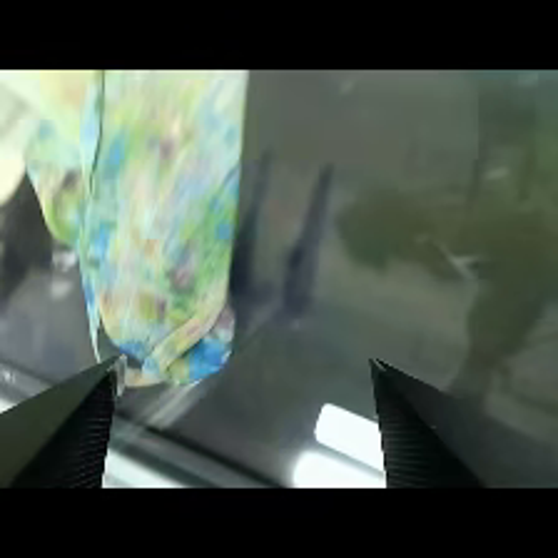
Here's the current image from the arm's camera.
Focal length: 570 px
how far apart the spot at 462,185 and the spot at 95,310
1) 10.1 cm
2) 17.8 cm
2) 17.8 cm
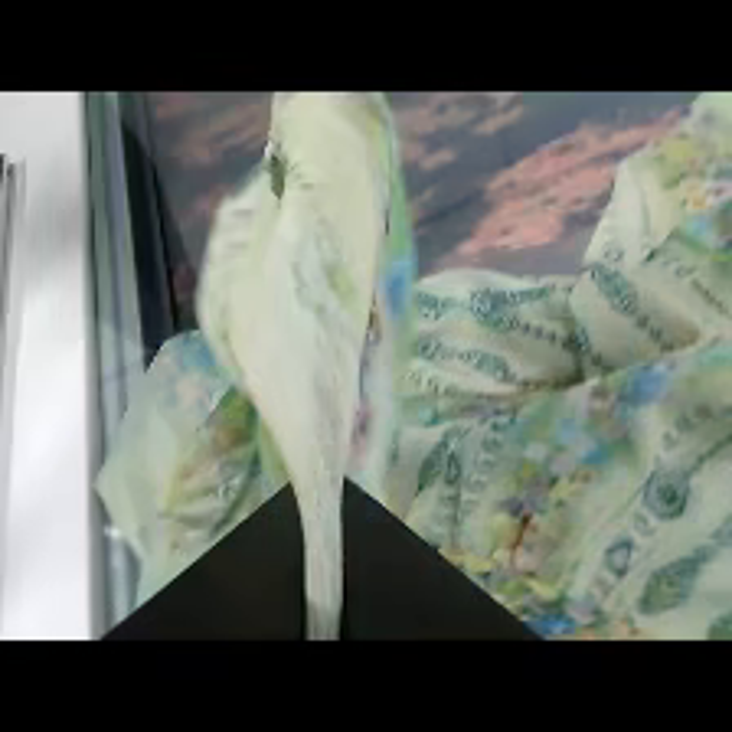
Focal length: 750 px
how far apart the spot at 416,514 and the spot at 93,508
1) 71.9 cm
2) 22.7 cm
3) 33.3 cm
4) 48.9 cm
2) 22.7 cm
